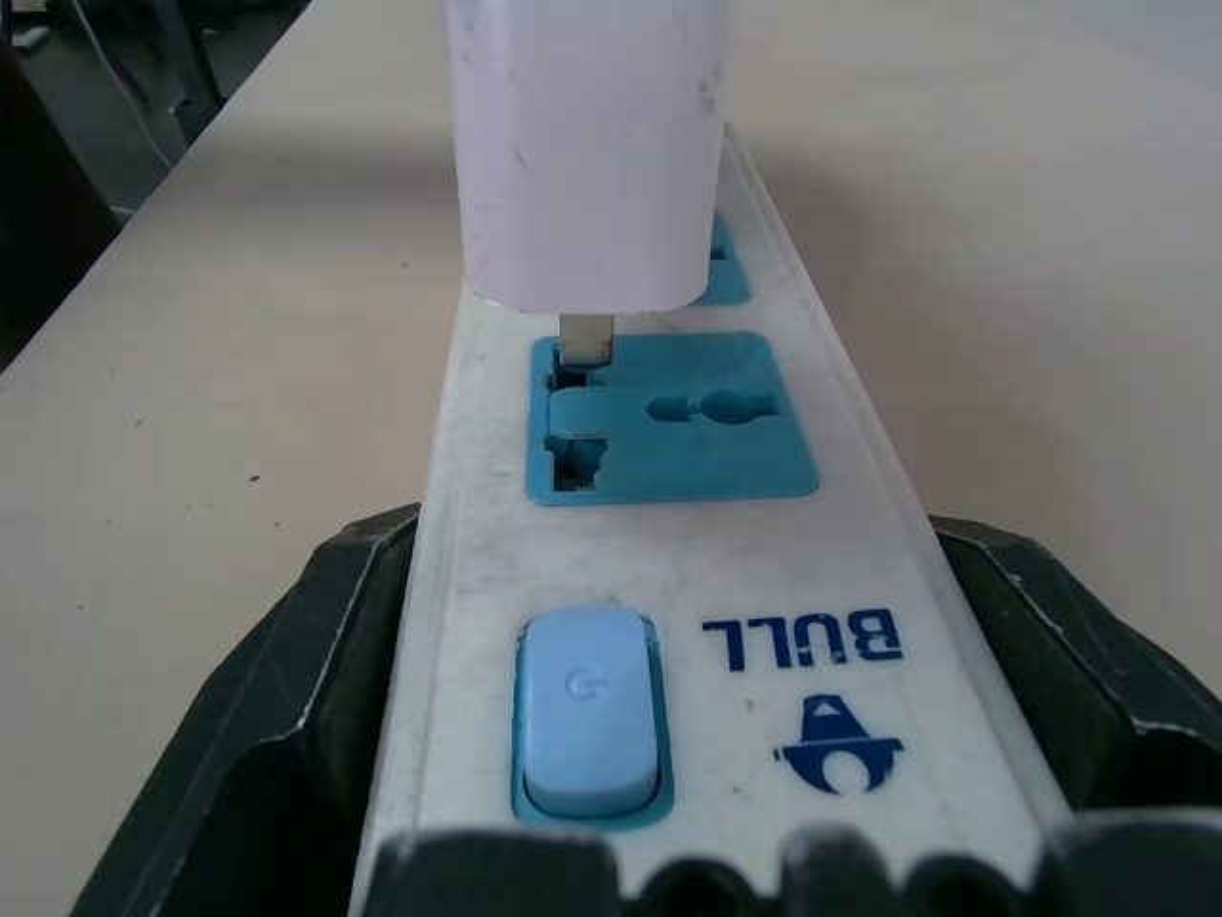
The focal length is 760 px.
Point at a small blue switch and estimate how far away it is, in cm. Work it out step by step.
Position in the image: (583, 677)
Edges: (578, 607), (594, 817)
Size in the image = √((594 - 578)² + (817 - 607)²) = 211 px
True size ≈ 1.8 cm
Distance from the camera = focal length · true size / size in the image = 760 · 1.8 / 211 = 6.5 cm
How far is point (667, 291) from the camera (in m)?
0.078
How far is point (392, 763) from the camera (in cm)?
6.2
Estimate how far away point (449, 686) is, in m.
0.066
